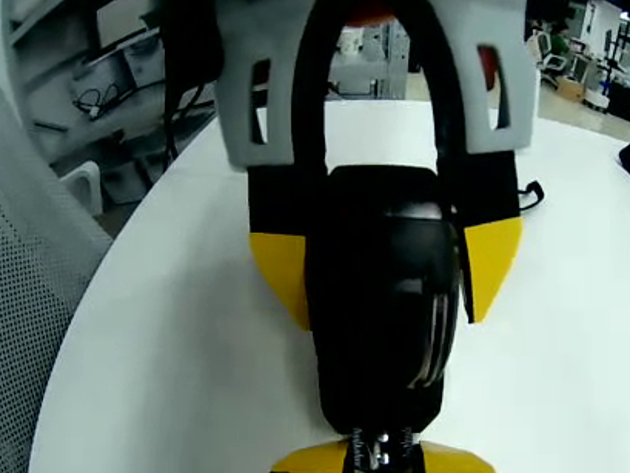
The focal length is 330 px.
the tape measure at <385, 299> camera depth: 8.2 cm
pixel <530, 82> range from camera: 7.4 cm
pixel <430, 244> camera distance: 8.2 cm
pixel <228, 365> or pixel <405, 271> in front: pixel <405, 271>
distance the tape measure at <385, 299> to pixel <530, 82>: 7.8 cm
